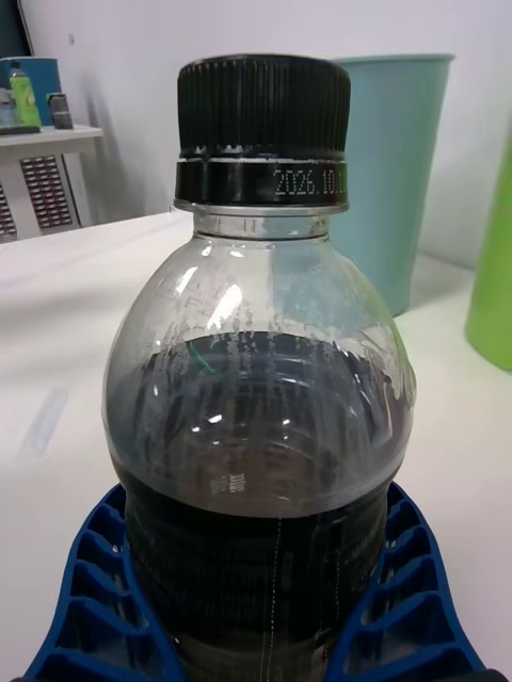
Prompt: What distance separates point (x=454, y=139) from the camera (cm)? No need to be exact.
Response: 49cm

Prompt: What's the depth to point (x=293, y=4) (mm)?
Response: 635mm

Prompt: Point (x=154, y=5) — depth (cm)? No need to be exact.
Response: 104cm

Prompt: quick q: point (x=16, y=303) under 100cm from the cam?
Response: yes

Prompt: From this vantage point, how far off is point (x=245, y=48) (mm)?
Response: 773mm

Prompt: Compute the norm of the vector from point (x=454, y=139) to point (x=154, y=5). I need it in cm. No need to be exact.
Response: 96cm

